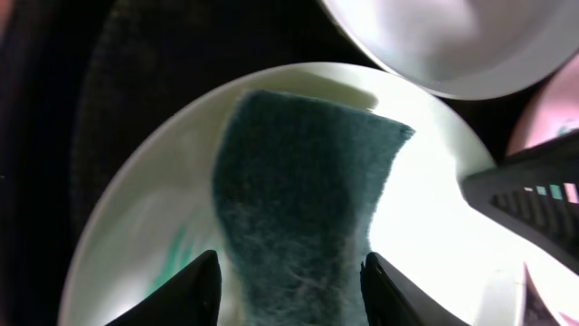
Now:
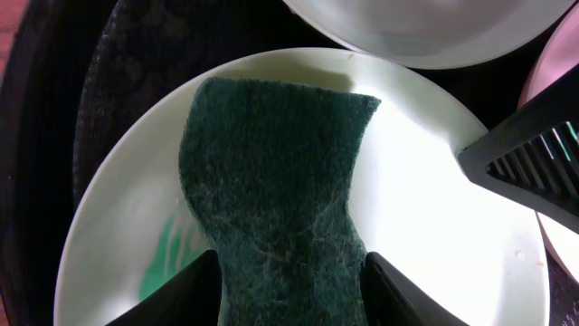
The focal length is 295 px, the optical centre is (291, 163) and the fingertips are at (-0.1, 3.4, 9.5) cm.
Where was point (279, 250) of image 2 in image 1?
[315, 276]
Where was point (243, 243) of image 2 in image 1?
[276, 266]
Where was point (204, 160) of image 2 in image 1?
[242, 178]
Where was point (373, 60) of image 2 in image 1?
[405, 84]
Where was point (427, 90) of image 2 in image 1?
[448, 118]
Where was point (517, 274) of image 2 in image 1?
[496, 289]
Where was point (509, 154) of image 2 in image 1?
[518, 192]
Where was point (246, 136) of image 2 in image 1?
[293, 157]
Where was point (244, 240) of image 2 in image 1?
[278, 263]
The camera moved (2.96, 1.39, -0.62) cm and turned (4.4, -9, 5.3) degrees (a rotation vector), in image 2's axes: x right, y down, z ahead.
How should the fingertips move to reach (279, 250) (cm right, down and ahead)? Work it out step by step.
Same point in image 1: (315, 276)
Lens distortion: small
Without the rotation = (315, 276) rotated by (-4.4, 9, -5.3) degrees = (376, 301)
Shift in x = 376 - 279 = 97 px
Pixels from centre = 376 - 291 = 85 px
Depth = (focal length · move right - pixels from centre · move ahead) / shift = (295 · 2.96 - 85 · (-0.62)) / 97 = (873.2 - (-52.7)) / 97 = 925.9 / 97 = 9.5 cm
Right of the camera = (x - centre x) · depth / focal length = (279 - 291) · 9.5 / 295 = -0.4 cm
Down from the camera = (y - centre y) · depth / focal length = (250 - 163) · 9.5 / 295 = 2.8 cm
From the fingertips = (right, down, depth) - fingertips = (-0.4, 2.8, 9.5) - (-0.1, 3.4, 9.5) = (-0.3, -0.6, 0.0) cm
Would closing now pinch that exact spot? yes
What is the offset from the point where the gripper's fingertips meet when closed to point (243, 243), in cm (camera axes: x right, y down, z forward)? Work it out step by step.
Same point in image 1: (276, 266)
Lens distortion: small
Without the rotation = (276, 266) rotated by (-4.4, 9, -5.3) degrees = (334, 292)
Shift in x = 334 - 243 = 91 px
Pixels from centre = 334 - 291 = 43 px
Depth = (focal length · move right - pixels from centre · move ahead) / shift = (295 · 2.96 - 43 · (-0.62)) / 91 = (873.2 - (-26.66)) / 91 = 899.86 / 91 = 9.9 cm
Right of the camera = (x - centre x) · depth / focal length = (243 - 291) · 9.9 / 295 = -1.6 cm
Down from the camera = (y - centre y) · depth / focal length = (243 - 163) · 9.9 / 295 = 2.7 cm
From the fingertips = (right, down, depth) - fingertips = (-1.6, 2.7, 9.9) - (-0.1, 3.4, 9.5) = (-1.5, -0.7, 0.4) cm
Would closing now pinch that exact spot? maybe
